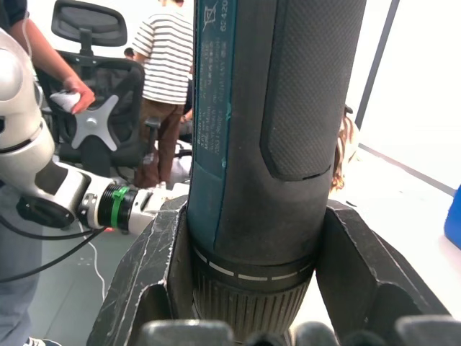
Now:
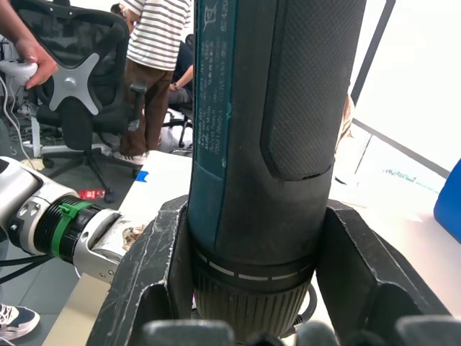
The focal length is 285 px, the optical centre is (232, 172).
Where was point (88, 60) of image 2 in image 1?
[108, 102]
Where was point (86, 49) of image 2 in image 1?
[103, 90]
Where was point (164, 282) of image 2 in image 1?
on the gripper
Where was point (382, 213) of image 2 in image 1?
[394, 232]
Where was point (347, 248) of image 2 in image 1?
on the gripper
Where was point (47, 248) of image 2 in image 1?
moved
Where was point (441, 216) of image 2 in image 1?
[451, 233]
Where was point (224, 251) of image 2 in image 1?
on the gripper
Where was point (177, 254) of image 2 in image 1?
on the gripper
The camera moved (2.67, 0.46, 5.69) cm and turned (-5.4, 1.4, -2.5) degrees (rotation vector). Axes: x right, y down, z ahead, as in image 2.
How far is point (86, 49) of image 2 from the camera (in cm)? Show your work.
Same point in image 1: (103, 90)
Lens distortion: small
Without the rotation = (103, 90) rotated by (5.4, -1.4, 2.5) degrees = (94, 53)
Parallax in x = 94 - 86 = 8 px, too small to triangulate
Estimated depth ≈ 118.8 cm
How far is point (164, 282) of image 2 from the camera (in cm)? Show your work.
Same point in image 1: it moves with the camera, so can't triangulate
Estimated depth ≈ 5.7 cm
